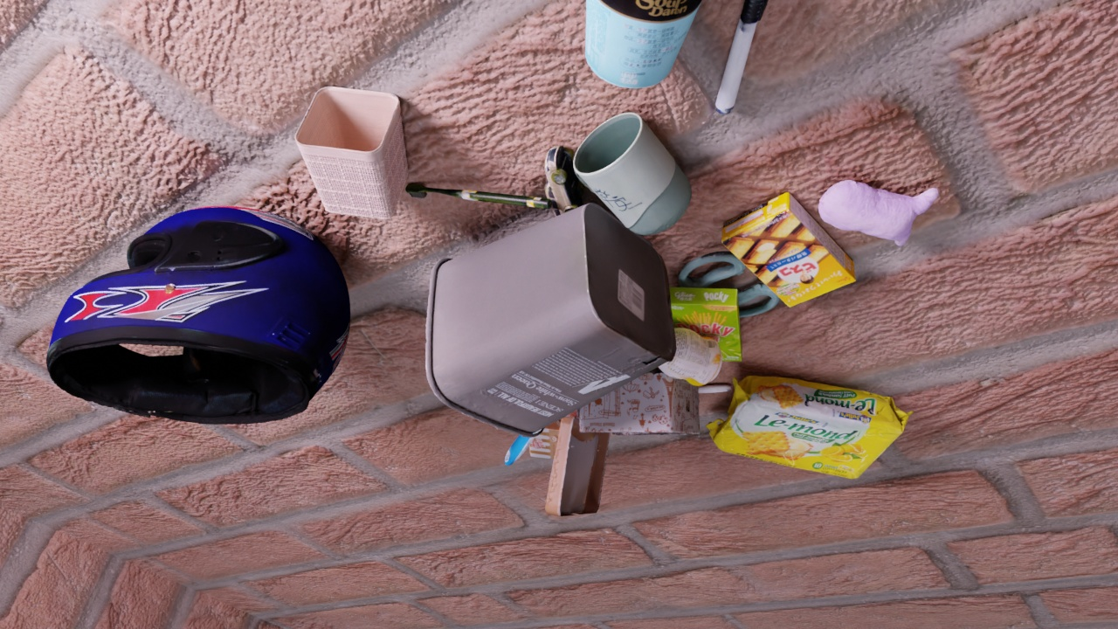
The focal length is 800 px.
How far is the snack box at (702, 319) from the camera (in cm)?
100.9
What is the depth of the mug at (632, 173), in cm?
82.7
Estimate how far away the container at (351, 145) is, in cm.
85.4
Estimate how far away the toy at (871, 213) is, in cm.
82.8
